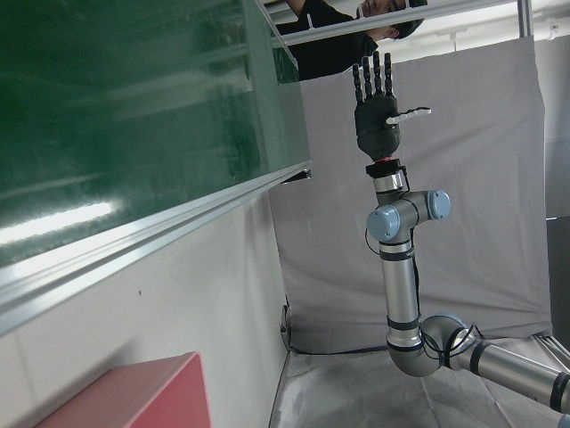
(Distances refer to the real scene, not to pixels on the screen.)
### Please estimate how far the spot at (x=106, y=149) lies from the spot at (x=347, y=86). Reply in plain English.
It's about 1310 mm.

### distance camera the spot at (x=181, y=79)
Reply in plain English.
I'd estimate 289 mm.

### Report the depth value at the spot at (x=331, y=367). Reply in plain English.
Looks like 1349 mm.

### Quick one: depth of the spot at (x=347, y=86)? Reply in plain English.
Close to 1399 mm.

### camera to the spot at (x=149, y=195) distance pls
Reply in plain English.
Roughly 220 mm from the viewpoint.

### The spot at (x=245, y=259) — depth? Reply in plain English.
It's about 1117 mm away.

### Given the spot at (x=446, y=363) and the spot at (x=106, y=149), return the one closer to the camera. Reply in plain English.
Looks like the spot at (x=106, y=149).

